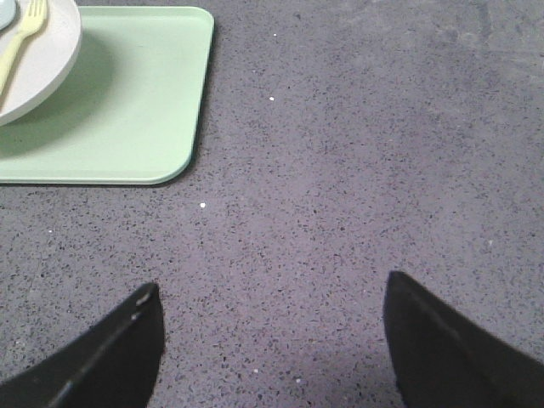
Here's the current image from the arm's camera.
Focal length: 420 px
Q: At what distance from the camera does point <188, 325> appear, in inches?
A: 11.5 in, roughly.
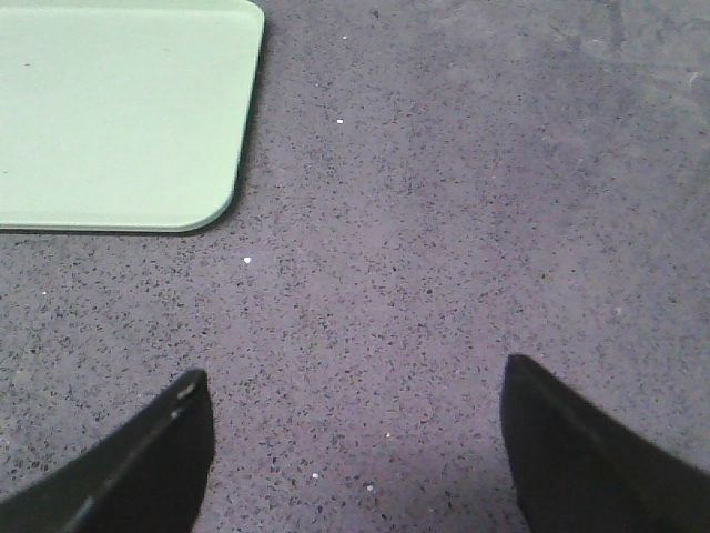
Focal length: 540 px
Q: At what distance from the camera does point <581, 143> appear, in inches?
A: 16.4 in, roughly.
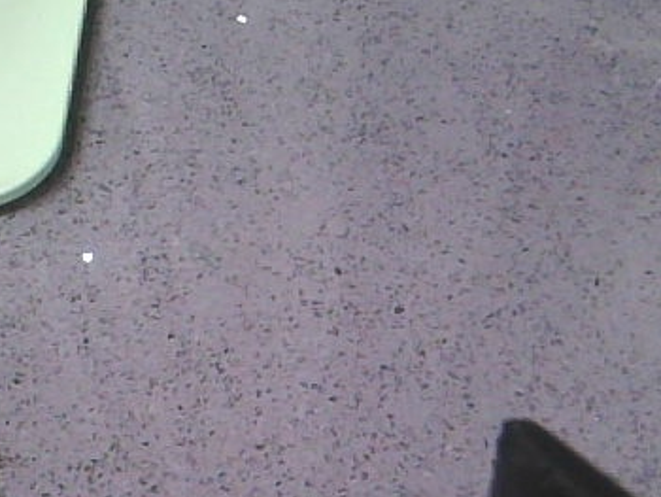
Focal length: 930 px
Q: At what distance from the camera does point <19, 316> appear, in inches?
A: 12.9 in, roughly.
